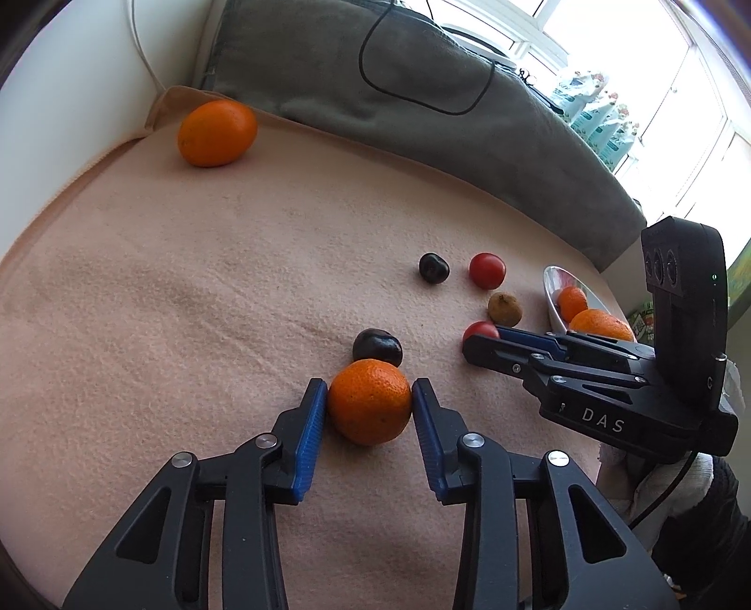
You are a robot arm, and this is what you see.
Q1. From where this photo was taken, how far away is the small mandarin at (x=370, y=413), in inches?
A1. The distance between the lens and the small mandarin at (x=370, y=413) is 4.1 in.

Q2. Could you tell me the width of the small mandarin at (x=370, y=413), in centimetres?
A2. Side to side, the width of the small mandarin at (x=370, y=413) is about 3.3 cm.

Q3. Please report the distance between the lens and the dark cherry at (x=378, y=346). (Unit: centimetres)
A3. From the viewpoint of this photo, the dark cherry at (x=378, y=346) is 13.7 cm away.

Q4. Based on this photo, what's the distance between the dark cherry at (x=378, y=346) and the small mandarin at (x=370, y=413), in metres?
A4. distance from the dark cherry at (x=378, y=346) to the small mandarin at (x=370, y=413) is roughly 0.040 m

